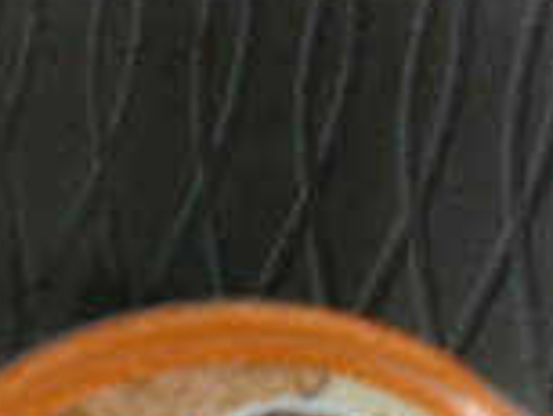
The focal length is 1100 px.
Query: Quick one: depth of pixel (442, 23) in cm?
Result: 10.5
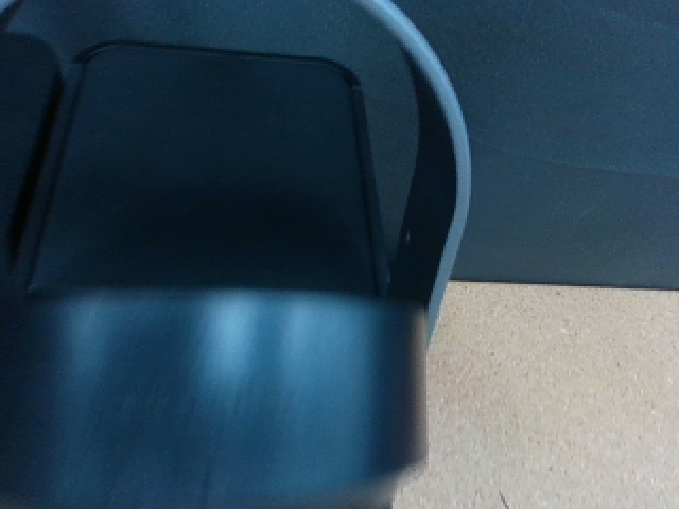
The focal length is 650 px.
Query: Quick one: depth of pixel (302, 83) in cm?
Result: 27.7
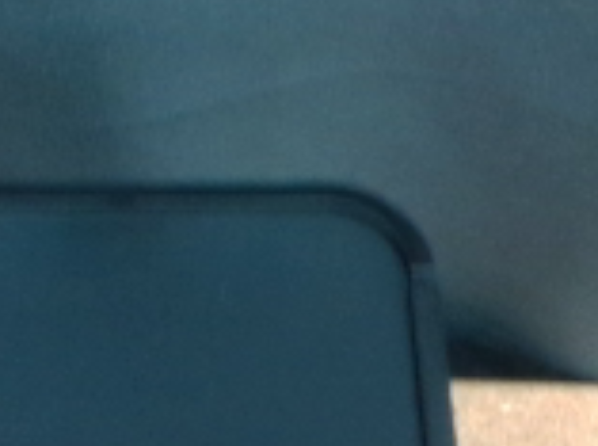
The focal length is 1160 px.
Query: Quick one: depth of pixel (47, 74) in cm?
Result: 33.4
